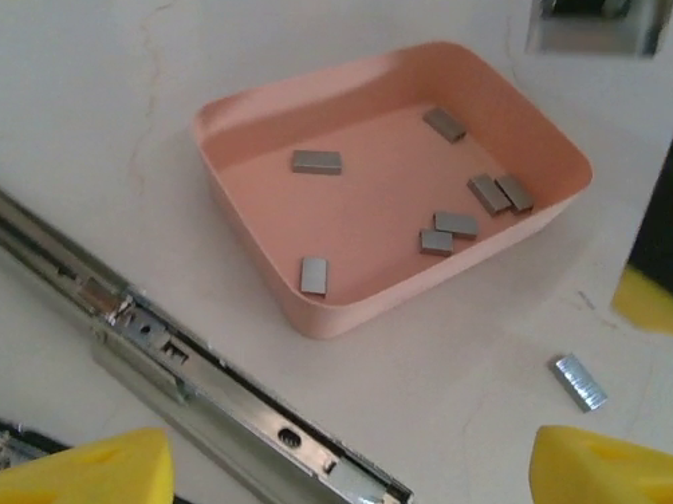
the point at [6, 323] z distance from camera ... 22.7 cm.
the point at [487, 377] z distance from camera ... 24.5 cm.
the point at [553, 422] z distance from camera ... 23.7 cm.
